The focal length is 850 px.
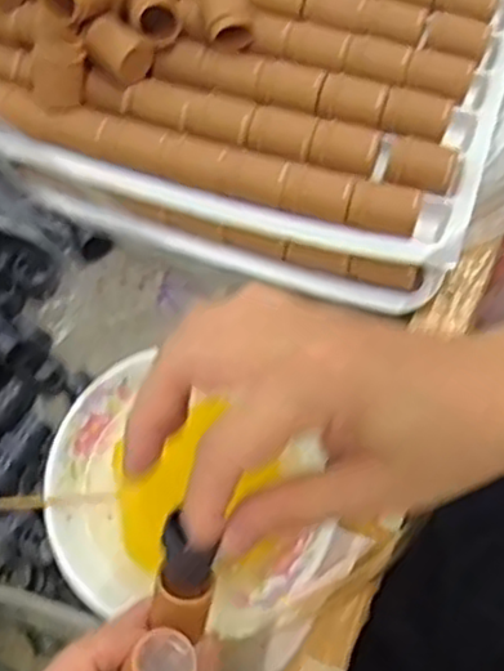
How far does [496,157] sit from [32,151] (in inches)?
9.61

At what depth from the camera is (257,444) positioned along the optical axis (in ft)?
0.857

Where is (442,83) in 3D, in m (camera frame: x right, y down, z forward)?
(0.101, -0.134, 0.444)

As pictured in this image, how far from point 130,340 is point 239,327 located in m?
0.181

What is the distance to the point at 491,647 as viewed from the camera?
0.492 metres

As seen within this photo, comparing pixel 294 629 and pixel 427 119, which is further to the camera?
pixel 427 119

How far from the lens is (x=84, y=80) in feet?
1.460

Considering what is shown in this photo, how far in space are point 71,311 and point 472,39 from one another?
26.4 cm

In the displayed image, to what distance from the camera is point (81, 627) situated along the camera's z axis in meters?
0.378

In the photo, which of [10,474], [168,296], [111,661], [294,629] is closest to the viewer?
[111,661]

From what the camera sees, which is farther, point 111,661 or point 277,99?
point 277,99

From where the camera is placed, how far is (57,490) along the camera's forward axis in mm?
395

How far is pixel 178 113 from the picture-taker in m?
0.449

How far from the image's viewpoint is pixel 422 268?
0.424 meters

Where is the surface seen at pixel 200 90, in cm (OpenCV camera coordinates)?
(-2.8, -13.3, 45.5)

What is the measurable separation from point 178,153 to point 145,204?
0.104ft

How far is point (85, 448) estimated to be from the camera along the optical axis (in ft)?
1.348

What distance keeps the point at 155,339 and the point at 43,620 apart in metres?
0.149

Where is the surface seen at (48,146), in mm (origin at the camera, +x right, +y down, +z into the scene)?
(-109, -102, 447)

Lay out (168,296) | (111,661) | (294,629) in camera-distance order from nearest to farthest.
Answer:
(111,661), (294,629), (168,296)

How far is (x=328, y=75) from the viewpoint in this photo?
44.1cm

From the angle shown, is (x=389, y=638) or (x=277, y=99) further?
(x=389, y=638)

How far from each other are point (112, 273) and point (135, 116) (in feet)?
0.286
